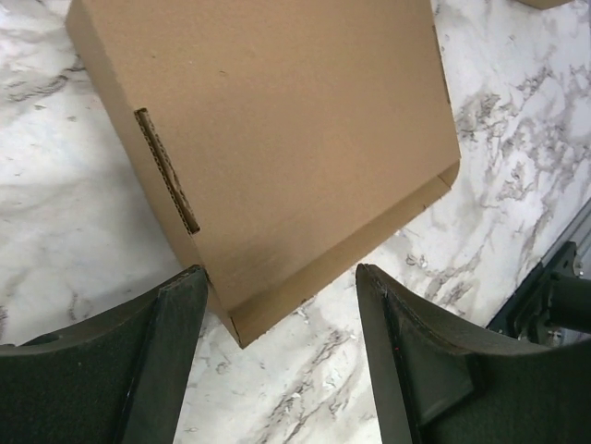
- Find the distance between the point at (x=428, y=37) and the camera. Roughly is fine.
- 215 mm
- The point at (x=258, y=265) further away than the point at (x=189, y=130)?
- yes
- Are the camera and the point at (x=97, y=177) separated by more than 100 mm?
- yes
